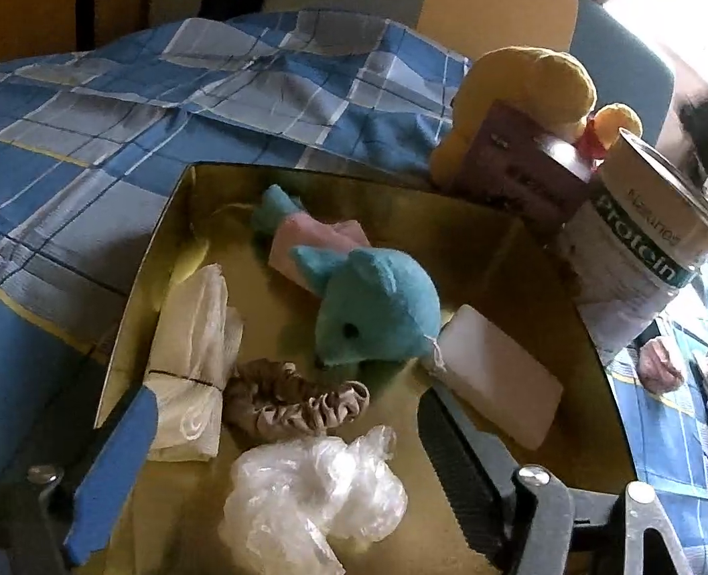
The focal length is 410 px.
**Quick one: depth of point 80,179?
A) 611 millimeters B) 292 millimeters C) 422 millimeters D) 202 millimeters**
B) 292 millimeters

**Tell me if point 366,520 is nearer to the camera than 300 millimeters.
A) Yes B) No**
A) Yes

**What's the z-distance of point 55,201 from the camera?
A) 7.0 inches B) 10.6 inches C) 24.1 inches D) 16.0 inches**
B) 10.6 inches

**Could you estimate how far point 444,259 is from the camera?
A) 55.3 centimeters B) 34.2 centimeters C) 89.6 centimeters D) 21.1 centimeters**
B) 34.2 centimeters

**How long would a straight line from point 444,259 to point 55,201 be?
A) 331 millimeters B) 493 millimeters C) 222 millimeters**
A) 331 millimeters

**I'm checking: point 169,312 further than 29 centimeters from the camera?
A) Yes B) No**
B) No

